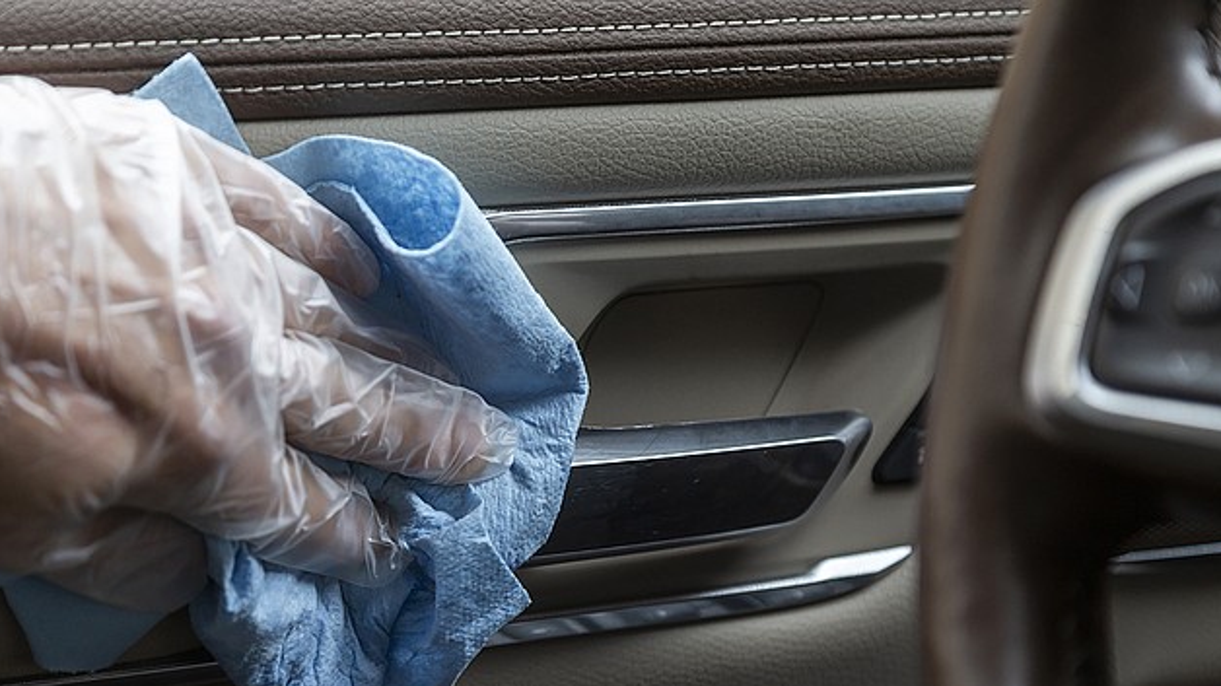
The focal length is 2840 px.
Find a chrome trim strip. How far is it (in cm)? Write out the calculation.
Pixel: (730, 212)
Opposite edges: (492, 224), (967, 201)
Size in the image = √((967 - 492)² + (224 - 201)²) = 476 px
Actual size ≈ 13.9 cm
Depth = focal length · actual size / size in the image = 2840 · 13.9 / 476 = 82.9 cm
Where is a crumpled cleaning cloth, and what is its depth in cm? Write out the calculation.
Pixel: (450, 529)
Opposite edges: (88, 669), (514, 261)
Size in the image = √((514 - 88)² + (669 - 261)²) = 590 px
Actual size ≈ 15.9 cm
Depth = focal length · actual size / size in the image = 2840 · 15.9 / 590 = 76.5 cm
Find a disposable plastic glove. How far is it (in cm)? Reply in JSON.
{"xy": [96, 339], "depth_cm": 68.2}
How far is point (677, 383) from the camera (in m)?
0.86
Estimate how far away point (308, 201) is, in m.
0.75
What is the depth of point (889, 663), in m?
0.92
